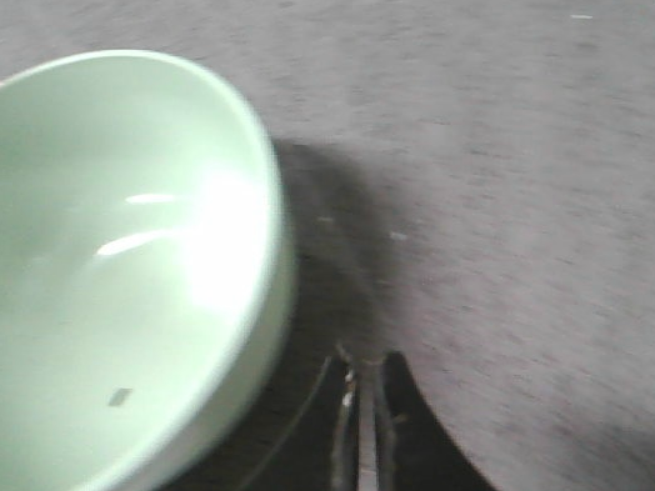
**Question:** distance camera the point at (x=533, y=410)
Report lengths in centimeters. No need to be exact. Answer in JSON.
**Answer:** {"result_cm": 25}

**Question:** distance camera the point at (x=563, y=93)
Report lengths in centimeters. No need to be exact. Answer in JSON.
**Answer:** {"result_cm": 32}

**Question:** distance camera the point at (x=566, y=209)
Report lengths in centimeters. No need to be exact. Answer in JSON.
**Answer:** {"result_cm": 28}

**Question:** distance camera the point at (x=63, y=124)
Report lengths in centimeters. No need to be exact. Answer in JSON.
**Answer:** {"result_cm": 28}

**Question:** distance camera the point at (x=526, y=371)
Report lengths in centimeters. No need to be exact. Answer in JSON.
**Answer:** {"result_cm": 25}

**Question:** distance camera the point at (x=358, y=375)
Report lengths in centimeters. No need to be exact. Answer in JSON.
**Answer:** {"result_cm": 10}

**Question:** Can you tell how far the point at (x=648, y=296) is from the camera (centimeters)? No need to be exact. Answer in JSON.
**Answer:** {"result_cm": 26}

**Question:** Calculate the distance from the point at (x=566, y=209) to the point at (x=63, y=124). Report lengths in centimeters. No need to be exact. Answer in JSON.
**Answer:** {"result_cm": 24}

